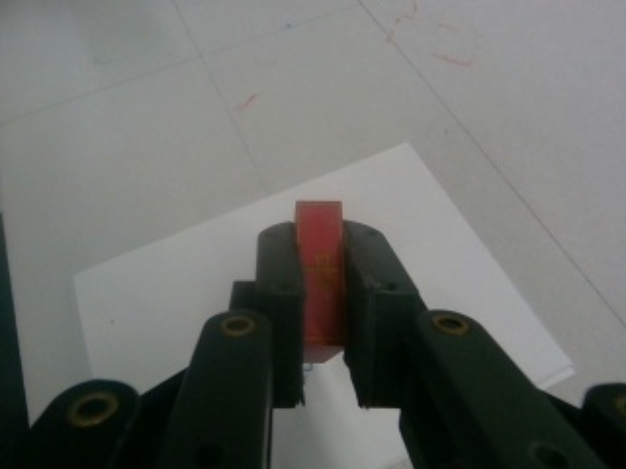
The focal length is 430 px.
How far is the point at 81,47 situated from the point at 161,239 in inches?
5.01

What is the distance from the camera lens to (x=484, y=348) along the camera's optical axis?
2.64 inches

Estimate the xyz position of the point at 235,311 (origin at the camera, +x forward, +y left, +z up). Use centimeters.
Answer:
(7.4, 1.4, -1.4)

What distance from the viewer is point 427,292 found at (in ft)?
0.519

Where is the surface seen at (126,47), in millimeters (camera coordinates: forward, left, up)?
(214, 98, 98)

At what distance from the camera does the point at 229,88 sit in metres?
0.202

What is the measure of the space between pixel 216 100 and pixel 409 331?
0.527 feet

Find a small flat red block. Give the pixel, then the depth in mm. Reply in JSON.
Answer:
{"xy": [319, 264], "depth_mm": 96}

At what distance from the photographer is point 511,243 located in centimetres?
16.8

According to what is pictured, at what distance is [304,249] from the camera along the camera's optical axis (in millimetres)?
98

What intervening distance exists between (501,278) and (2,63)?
0.846ft

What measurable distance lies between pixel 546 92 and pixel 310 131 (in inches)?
4.38

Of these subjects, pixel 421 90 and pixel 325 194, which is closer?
pixel 325 194

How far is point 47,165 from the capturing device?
7.12 inches

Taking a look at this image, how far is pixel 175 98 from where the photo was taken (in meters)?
0.199

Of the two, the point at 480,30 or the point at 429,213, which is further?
the point at 480,30

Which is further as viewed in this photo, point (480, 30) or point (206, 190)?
point (480, 30)

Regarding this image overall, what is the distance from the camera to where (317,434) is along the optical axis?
0.136 meters
